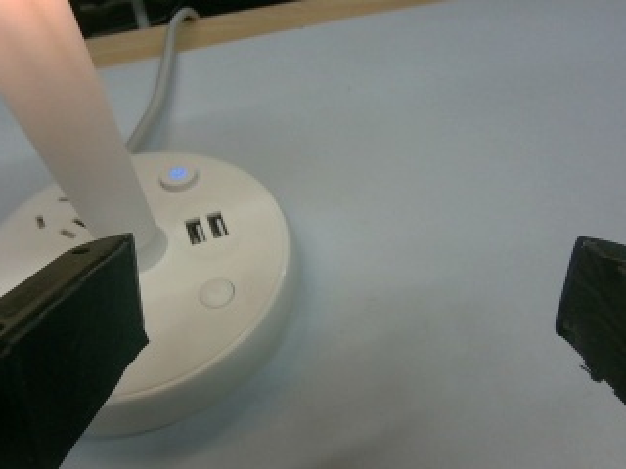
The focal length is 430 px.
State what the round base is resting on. A pale, flat tabletop
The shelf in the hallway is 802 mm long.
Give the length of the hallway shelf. 802 mm
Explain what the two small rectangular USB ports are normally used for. They are normally used for charging or powering devices through a USB cable.
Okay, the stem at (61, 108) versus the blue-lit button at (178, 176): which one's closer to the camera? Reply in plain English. The stem sits closer.
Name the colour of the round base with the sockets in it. The round base is white.
